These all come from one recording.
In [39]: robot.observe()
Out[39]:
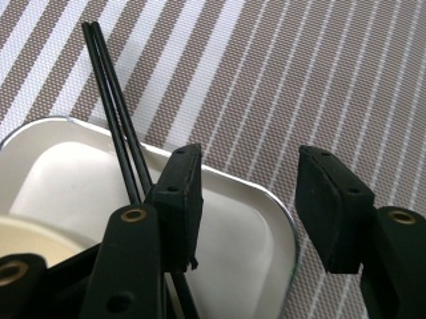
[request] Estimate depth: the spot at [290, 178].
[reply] Around 15.3 centimeters.
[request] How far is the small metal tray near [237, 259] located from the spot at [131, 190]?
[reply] Around 6.2 centimeters.
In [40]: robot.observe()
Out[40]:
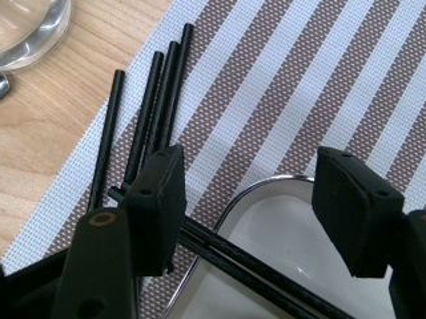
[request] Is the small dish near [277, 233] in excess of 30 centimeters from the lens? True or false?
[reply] False.
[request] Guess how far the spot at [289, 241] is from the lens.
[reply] Around 12.6 centimeters.
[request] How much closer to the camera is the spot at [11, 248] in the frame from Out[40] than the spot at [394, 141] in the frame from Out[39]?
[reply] 2.7 centimeters.
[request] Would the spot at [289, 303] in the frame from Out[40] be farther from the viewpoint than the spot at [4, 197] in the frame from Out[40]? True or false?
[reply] False.
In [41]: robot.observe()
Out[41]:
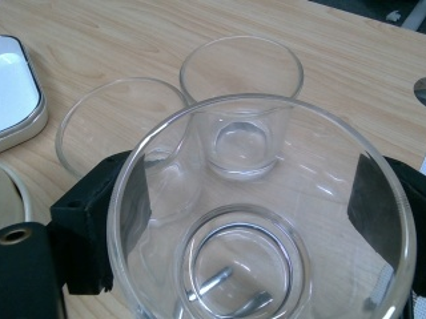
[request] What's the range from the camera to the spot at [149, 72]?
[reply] Around 30.6 centimeters.
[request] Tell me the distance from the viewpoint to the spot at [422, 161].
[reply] Around 22.1 centimeters.
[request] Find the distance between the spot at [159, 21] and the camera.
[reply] Around 35.5 centimeters.
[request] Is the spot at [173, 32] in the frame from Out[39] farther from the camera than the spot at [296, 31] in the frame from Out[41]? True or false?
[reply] False.
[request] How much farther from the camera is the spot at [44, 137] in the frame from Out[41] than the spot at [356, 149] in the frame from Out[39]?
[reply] 11.4 centimeters.
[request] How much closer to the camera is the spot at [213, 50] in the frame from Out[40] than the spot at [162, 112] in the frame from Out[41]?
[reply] 5.3 centimeters.
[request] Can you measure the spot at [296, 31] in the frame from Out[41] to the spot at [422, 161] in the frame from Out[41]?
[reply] Around 19.4 centimeters.
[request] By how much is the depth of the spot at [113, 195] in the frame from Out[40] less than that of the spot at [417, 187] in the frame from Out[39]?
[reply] 2.4 centimeters.
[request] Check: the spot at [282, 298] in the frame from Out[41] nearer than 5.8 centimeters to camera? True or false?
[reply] False.
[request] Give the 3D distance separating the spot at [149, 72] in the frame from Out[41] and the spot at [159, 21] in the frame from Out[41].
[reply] Around 9.1 centimeters.
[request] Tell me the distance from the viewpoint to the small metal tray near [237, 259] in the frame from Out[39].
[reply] Around 14.4 centimeters.
